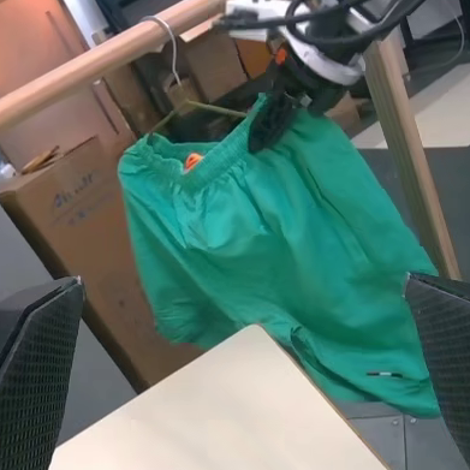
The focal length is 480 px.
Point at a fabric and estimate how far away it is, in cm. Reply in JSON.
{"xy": [284, 239], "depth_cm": 49.6}
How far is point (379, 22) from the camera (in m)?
0.328
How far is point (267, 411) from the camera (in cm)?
41.7
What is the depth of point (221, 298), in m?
0.556
